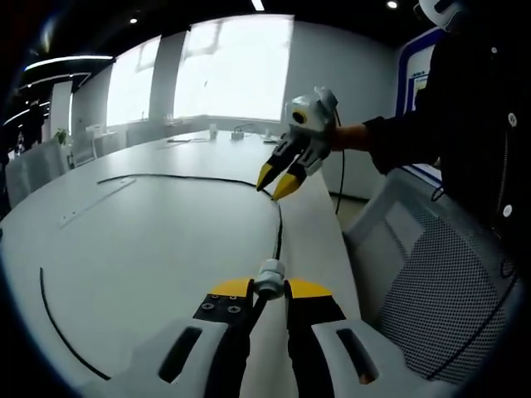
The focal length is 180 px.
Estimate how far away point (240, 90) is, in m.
2.193
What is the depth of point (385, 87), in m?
1.667
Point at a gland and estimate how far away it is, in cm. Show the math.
Position in the image: (267, 274)
Edge pixels: (255, 279), (284, 279)
Apparent size = 284 - 255 = 29 px
Physical size: about 2.0 cm
Distance from the camera = focal length * physical size / apparent size = 180 * 2.0 / 29 = 12.4 cm
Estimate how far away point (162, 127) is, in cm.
215.3
